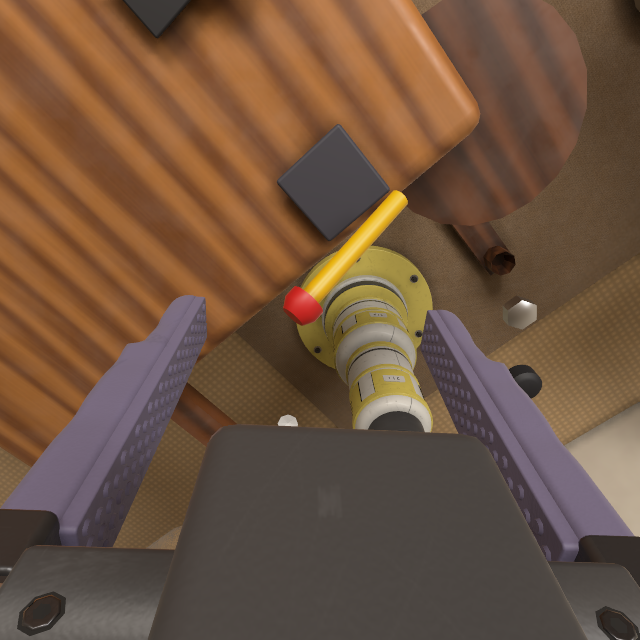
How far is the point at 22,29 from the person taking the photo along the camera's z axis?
0.441 meters

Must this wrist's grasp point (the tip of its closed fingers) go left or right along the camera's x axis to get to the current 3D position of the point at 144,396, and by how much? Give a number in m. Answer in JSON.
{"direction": "left", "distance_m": 0.040}

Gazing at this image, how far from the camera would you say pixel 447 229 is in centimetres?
130.5

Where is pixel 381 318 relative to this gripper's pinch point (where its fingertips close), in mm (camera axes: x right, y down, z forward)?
(154, -5, 950)

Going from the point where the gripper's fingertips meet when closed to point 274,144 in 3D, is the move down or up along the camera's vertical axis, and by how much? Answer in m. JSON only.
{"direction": "up", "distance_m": 0.192}

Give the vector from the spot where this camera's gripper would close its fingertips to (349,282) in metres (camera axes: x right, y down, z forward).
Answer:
(0.087, -0.110, 1.139)

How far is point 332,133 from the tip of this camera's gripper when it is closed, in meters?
0.355

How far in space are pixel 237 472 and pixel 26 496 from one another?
5.7cm

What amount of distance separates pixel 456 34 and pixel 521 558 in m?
0.590

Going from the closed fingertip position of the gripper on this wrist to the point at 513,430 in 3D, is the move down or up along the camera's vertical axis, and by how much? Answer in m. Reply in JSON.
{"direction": "down", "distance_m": 0.024}

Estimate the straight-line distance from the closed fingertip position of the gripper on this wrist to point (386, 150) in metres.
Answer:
0.384

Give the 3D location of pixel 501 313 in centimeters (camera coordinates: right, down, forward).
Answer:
(57.3, -2.1, 142.4)

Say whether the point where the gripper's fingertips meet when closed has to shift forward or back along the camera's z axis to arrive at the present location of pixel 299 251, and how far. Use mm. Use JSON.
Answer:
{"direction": "forward", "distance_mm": 374}

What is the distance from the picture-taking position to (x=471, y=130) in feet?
1.635

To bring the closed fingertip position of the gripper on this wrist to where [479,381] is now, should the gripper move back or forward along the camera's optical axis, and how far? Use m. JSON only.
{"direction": "back", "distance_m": 0.045}

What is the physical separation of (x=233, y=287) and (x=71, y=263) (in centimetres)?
19.5

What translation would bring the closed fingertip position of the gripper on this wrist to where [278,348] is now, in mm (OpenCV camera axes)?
(-133, 91, 1293)

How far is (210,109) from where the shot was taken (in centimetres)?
47.5

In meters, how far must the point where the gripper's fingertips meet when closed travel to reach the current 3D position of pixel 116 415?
0.085

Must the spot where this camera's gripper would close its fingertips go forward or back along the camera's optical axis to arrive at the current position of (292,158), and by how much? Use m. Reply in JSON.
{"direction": "forward", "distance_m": 0.329}
